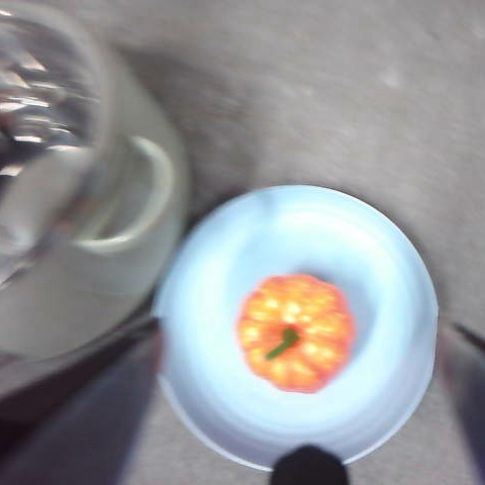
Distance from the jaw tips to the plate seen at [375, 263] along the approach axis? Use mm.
199 mm
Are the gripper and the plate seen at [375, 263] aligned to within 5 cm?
no
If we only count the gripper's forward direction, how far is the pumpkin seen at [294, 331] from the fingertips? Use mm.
126 mm
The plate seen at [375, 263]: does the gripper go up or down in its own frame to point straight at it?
down
